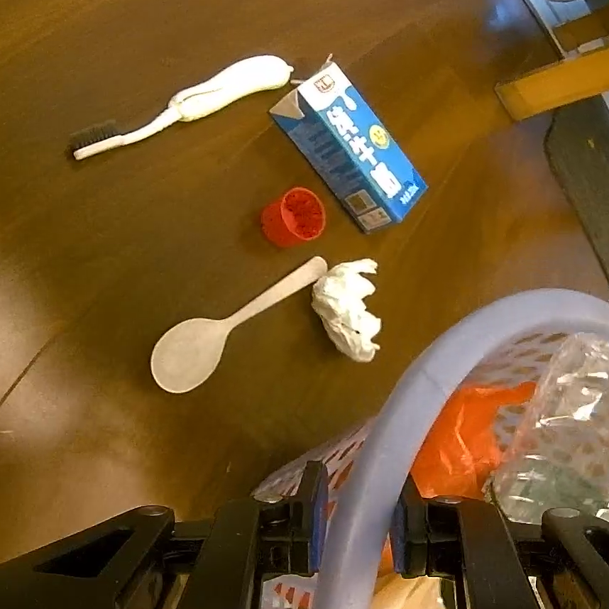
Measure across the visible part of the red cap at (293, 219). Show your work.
Actual size ≈ 4.3 cm
Endpoints: (266, 238), (320, 201)
Size in pixels = √((320 - 266)² + (238 - 201)²) = 65 px
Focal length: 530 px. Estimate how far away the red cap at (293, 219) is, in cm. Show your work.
Depth = focal length · actual size / size in pixels = 530 · 4.3 / 65 = 35.1 cm
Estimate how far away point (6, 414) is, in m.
0.22
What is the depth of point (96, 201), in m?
0.26
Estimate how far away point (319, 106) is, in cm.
32.8
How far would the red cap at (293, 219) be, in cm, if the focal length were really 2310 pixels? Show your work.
Depth = focal length · actual size / size in pixels = 2310 · 4.3 / 65 = 152.8 cm
